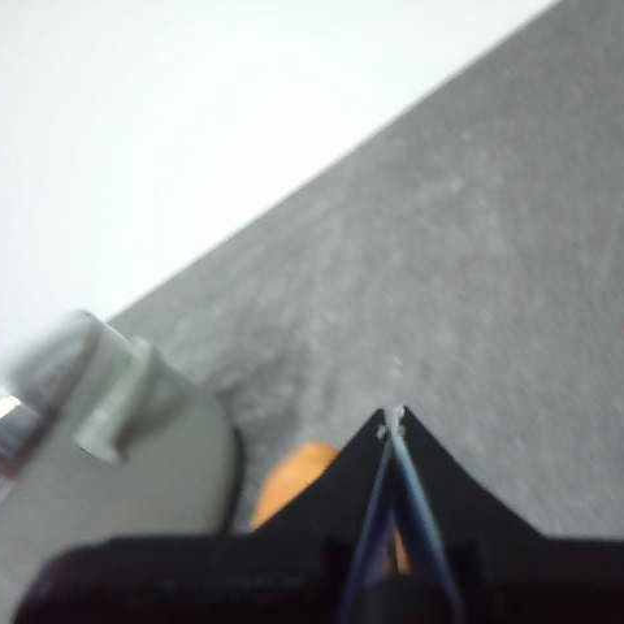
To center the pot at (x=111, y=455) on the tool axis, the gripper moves 5.9 inches left and 4.5 inches down.
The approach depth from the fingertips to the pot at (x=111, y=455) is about 5.9 inches.
